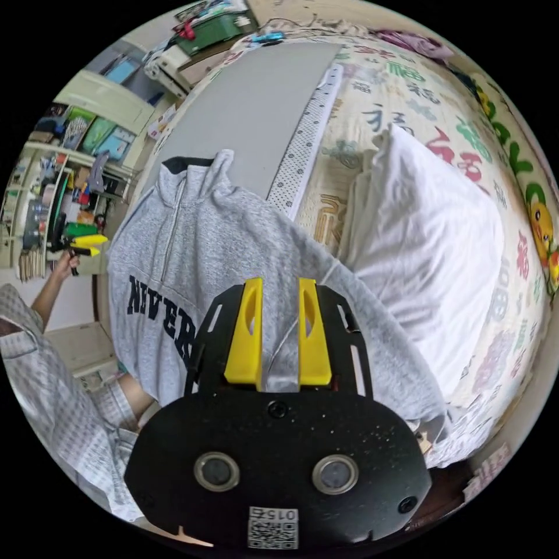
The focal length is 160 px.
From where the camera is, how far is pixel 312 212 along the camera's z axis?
175mm

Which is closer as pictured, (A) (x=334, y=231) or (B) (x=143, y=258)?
(A) (x=334, y=231)

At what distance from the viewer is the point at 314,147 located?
16.8cm

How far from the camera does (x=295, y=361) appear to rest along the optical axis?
0.172 metres

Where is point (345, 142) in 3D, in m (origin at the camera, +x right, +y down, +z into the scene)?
(0.085, -0.183, 0.158)

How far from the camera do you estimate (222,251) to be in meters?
0.193

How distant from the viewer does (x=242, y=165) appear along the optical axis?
0.186 m

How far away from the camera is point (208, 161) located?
19.1 cm

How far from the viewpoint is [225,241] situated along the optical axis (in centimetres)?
19.1

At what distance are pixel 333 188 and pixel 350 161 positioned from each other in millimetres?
46

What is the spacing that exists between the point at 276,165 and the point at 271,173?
14mm

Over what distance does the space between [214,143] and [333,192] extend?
0.206 metres

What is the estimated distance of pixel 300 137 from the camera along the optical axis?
170mm

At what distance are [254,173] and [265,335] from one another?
0.672 feet

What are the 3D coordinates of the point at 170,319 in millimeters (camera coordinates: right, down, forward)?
(-173, 58, 221)

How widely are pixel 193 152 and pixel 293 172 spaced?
18.4cm

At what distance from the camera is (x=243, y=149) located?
7.26 inches

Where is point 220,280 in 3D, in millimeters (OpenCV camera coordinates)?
(-74, -3, 195)

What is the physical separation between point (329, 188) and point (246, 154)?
0.126 meters
